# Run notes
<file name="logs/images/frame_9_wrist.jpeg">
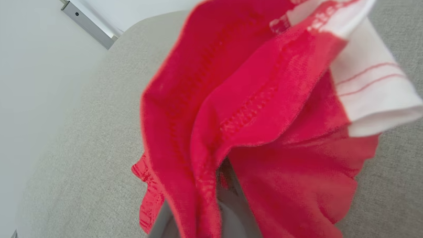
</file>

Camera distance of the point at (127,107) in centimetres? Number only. 38.5
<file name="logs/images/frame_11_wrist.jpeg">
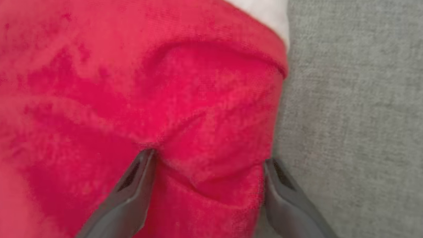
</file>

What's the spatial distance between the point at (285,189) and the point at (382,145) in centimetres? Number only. 3.4
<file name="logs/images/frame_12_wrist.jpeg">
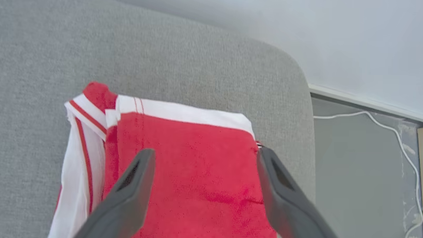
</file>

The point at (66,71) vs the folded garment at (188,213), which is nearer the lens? folded garment at (188,213)
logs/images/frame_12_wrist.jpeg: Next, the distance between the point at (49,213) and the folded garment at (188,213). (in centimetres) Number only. 12.4
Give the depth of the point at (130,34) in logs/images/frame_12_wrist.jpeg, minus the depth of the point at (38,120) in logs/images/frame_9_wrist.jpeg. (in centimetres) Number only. -55.0
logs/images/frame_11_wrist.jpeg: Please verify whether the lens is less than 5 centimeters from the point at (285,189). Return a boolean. false
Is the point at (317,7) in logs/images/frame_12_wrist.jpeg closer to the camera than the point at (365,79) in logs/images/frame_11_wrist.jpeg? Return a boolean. false
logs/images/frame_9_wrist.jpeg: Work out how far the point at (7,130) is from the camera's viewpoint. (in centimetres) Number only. 77.8
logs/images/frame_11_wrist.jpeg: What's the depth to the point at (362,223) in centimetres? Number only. 7.7
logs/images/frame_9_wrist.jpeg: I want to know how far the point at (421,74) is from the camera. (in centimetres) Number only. 18.7
